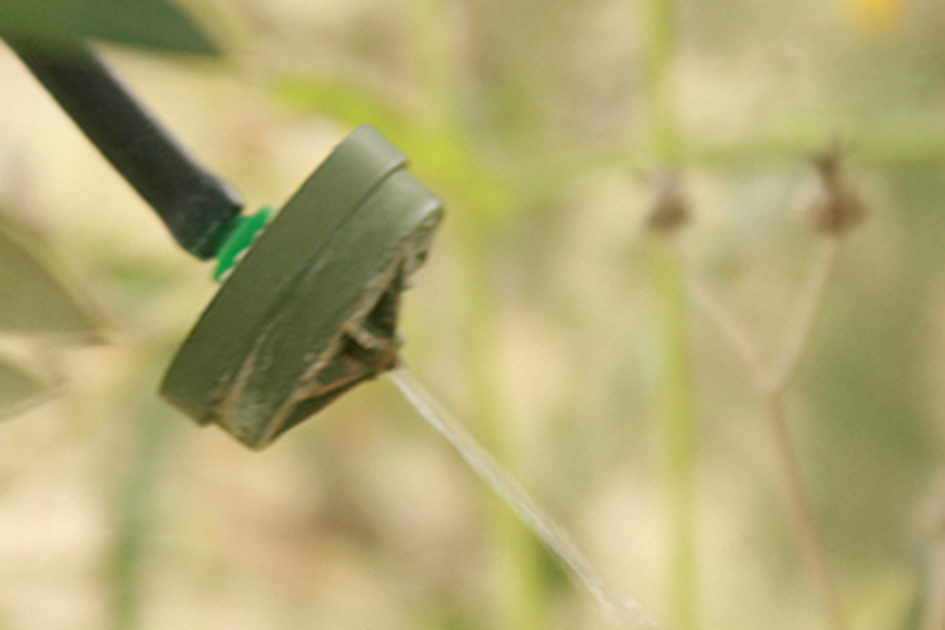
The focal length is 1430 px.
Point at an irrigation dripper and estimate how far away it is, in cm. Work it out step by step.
Pixel: (265, 258)
Opposite edges: (18, 41), (376, 374)
Apparent size = √((376 − 18)² + (374 − 41)²) = 489 px
Real size ≈ 4.5 cm
Depth = focal length × real size / apparent size = 1430 × 4.5 / 489 = 13.2 cm
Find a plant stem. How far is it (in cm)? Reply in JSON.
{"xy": [787, 457], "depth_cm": 20.6}
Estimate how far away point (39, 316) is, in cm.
14.6
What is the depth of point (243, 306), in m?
0.13
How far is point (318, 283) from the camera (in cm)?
13.0
